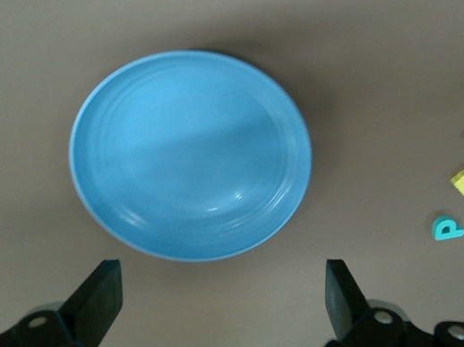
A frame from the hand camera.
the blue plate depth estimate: 30.2 cm
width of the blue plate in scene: 19.4 cm
